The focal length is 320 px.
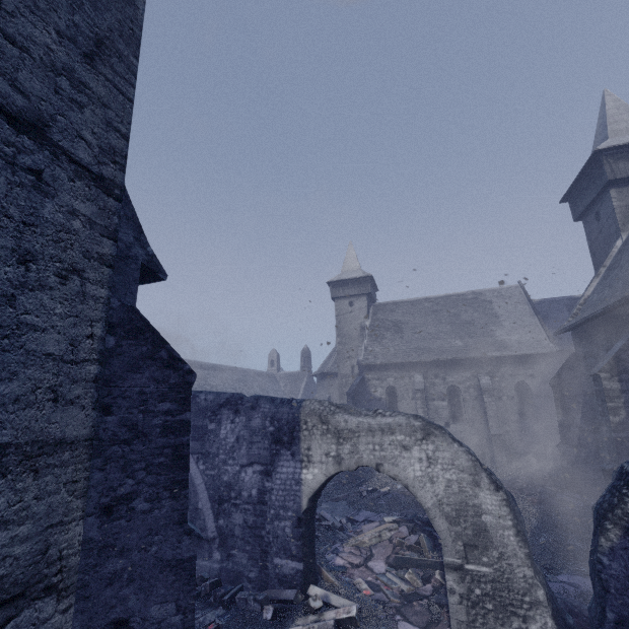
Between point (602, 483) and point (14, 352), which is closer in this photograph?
point (14, 352)

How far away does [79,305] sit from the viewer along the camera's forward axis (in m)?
2.78

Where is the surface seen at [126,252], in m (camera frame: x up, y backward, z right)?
(1.19, -6.16, -3.59)

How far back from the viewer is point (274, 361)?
53.3 meters

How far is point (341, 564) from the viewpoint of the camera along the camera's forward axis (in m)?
8.85

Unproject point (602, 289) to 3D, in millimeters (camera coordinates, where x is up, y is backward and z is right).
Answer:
(1009, -13451, 11820)

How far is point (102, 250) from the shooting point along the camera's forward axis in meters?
3.05

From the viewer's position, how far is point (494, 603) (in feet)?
18.1

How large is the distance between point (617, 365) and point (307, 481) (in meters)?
10.4

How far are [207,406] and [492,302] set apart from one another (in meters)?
25.2

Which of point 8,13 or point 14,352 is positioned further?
point 8,13

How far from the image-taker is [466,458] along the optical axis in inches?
243

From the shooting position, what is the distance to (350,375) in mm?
28482

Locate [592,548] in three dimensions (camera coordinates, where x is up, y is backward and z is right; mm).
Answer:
(-3449, -4838, 4101)

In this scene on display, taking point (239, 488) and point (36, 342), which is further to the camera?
point (239, 488)

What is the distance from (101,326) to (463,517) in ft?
21.6

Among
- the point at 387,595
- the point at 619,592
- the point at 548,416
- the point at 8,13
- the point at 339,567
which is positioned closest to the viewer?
the point at 8,13

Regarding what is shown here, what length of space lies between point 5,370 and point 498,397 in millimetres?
25452

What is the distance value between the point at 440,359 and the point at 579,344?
386 inches

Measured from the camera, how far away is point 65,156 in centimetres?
281

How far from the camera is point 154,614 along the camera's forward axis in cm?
511

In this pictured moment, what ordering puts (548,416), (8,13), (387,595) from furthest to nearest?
1. (548,416)
2. (387,595)
3. (8,13)

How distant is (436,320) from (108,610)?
85.9 feet
